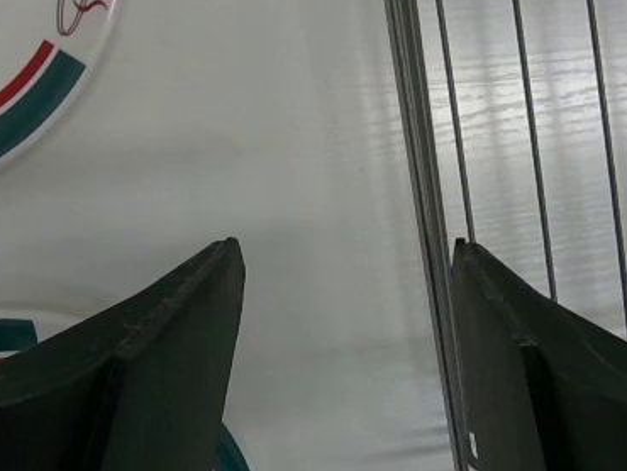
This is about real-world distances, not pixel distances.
Operator: Judging from the image, how far is the spot at (326, 349) from the spot at (185, 5)?
Robot: ~0.154 m.
Operator: What's the depth of the spot at (131, 116) in this frame?
Robot: ~0.274 m.
Operator: I need to know: is the spot at (251, 432) over 0.1 m from the camera? Reply YES or NO.
Robot: YES.
Operator: For this image, determine the depth of the spot at (332, 431).
Robot: ~0.295 m.
